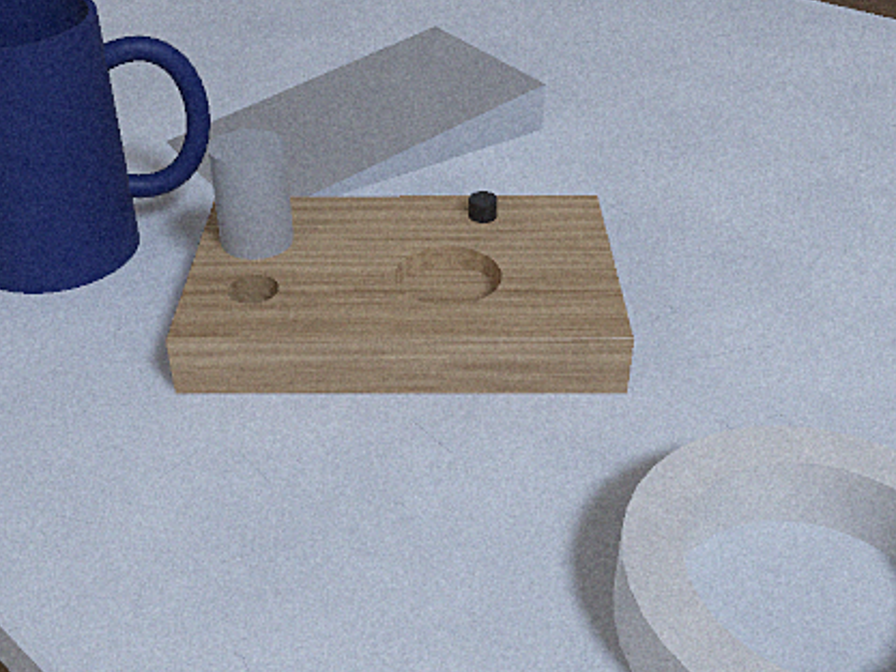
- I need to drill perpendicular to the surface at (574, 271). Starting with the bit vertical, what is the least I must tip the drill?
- About 0°
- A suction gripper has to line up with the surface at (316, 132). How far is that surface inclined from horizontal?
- About 9°
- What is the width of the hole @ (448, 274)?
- About 3.9 cm
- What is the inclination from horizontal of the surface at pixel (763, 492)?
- About 90°
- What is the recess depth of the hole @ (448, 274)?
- About 0.9 cm
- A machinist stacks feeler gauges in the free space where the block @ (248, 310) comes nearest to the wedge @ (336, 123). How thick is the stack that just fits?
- About 1.8 cm
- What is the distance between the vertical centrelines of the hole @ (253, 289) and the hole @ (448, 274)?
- About 7.1 cm
